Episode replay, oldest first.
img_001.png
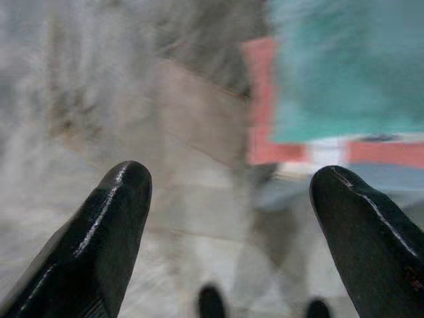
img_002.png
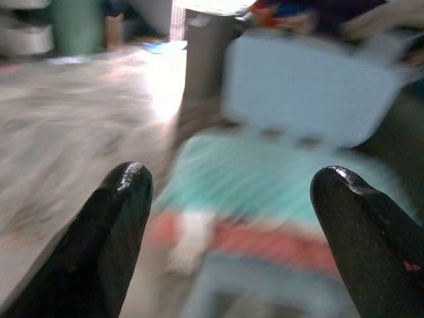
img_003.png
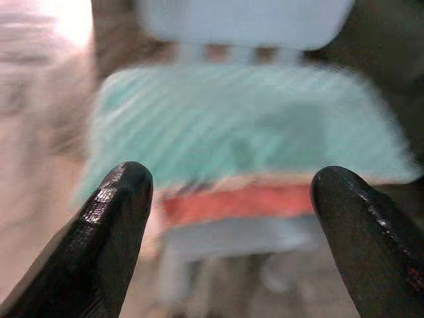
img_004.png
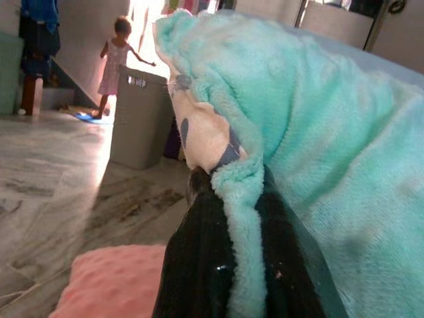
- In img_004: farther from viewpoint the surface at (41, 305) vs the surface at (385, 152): The surface at (41, 305)
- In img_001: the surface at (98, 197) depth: 7.3 centimeters
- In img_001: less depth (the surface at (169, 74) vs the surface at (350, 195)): The surface at (350, 195)
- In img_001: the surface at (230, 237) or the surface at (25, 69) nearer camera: The surface at (230, 237)
